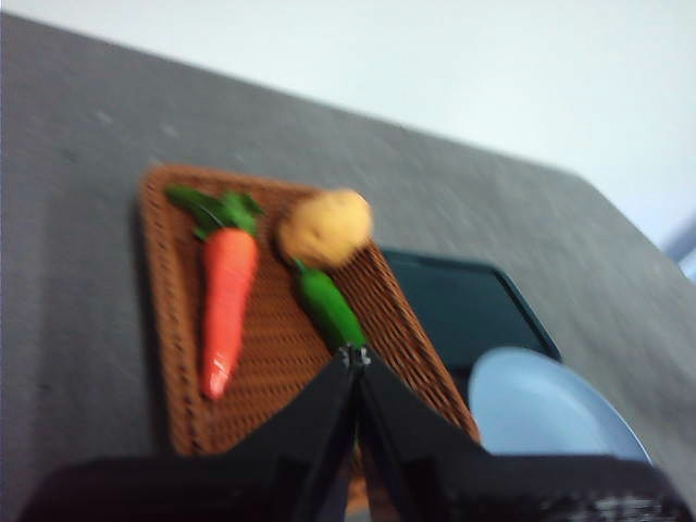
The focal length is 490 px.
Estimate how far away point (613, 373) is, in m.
0.587
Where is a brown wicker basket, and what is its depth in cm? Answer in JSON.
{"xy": [175, 327], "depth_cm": 28.7}
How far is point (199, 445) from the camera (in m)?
0.242
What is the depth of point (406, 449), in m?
0.079
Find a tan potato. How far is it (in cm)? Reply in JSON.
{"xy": [324, 227], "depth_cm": 40.8}
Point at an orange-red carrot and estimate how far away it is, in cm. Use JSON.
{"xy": [225, 306], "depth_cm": 34.1}
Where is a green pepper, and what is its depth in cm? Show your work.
Position in the image: (327, 306)
Edges: (310, 314), (341, 294)
Apparent size = sqrt((341 - 310)^2 + (314 - 294)^2) = 37 px
Real size ≈ 3.0 cm
Distance from the camera = focal length * real size / apparent size = 490 * 3.0 / 37 = 39.7 cm
